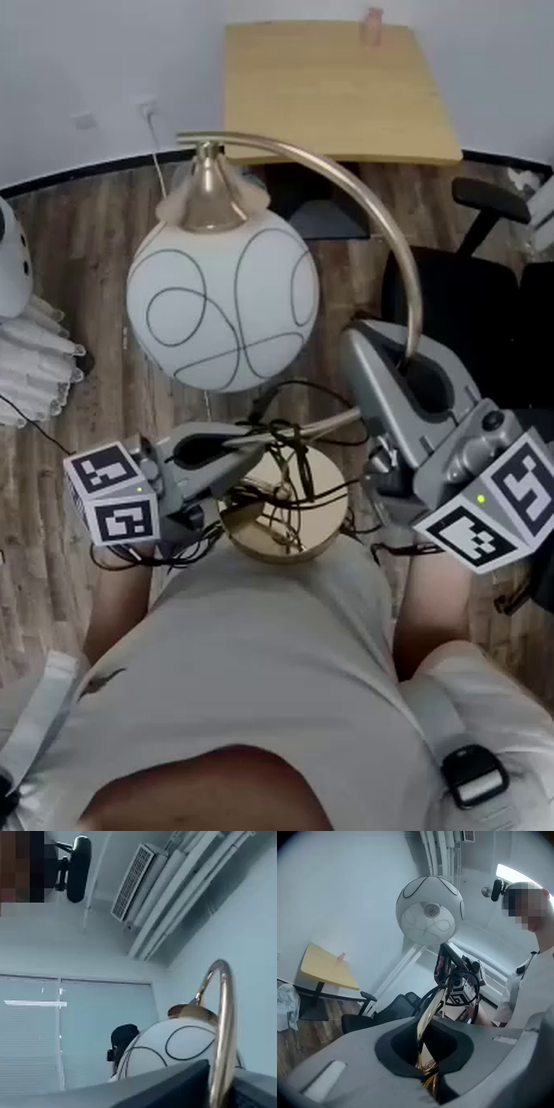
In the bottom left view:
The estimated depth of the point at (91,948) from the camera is 8 ft.
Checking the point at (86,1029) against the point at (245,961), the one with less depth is the point at (245,961).
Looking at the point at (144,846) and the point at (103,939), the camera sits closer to the point at (144,846).
